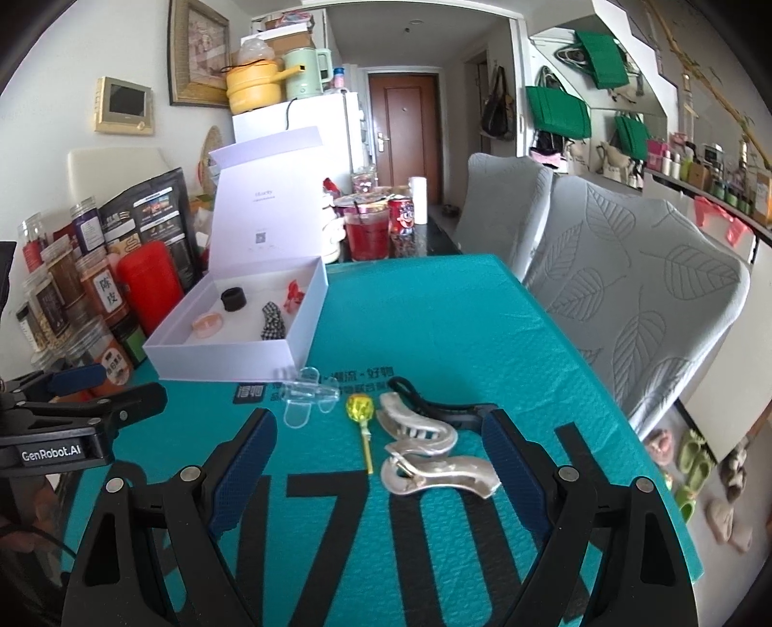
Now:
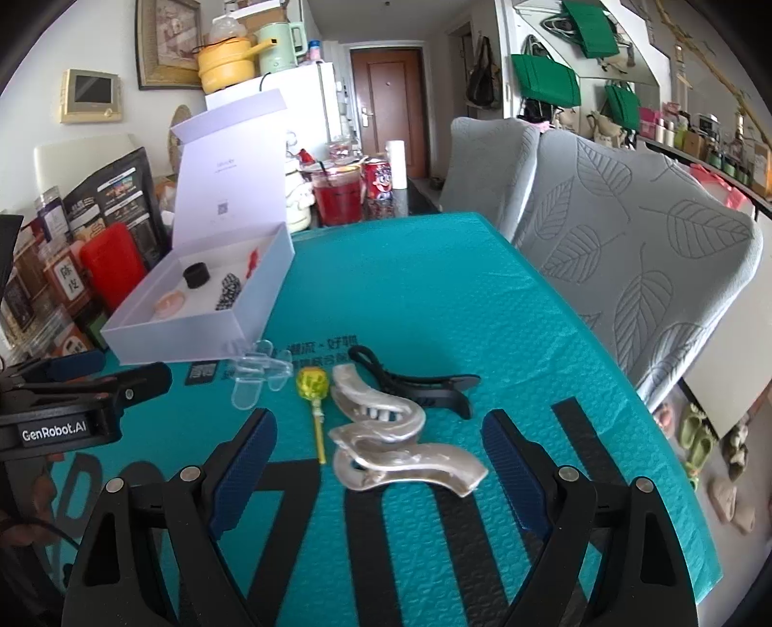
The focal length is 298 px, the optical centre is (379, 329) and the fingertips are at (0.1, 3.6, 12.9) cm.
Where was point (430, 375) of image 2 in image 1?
[458, 403]
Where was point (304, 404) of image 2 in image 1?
[351, 425]
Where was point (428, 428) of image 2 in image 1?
[457, 445]
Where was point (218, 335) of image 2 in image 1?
[267, 362]
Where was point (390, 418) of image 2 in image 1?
[426, 437]
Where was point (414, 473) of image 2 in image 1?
[446, 480]
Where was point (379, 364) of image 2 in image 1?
[417, 393]
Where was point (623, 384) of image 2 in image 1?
[614, 411]
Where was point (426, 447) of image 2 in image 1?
[459, 459]
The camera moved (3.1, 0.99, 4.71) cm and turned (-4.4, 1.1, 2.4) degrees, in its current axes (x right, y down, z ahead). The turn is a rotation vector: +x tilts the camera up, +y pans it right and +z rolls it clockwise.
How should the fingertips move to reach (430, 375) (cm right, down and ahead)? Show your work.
Match in image 1: (458, 403)
Lens distortion: too large to triangulate
Depth by eye ≈ 23.7 cm
Right of the camera = (x - centre x) · depth / focal length = (430 - 379) · 23.7 / 298 = 4.1 cm
Down from the camera = (y - centre y) · depth / focal length = (375 - 329) · 23.7 / 298 = 3.7 cm
Offset = (right, down, depth) - fingertips = (4.1, 3.7, 23.7) - (0.1, 3.6, 12.9) = (4.0, 0.1, 10.8) cm
Between the fingers? no
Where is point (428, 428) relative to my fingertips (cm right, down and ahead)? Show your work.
Match in image 1: (457, 445)
Lens distortion: too large to triangulate
Depth by eye ≈ 20.0 cm
Right of the camera ≈ 3.5 cm
Down from the camera ≈ 7.0 cm
Offset = (right, down, depth) - fingertips = (3.5, 7.0, 20.0) - (0.1, 3.6, 12.9) = (3.4, 3.4, 7.1) cm
Between the fingers? no
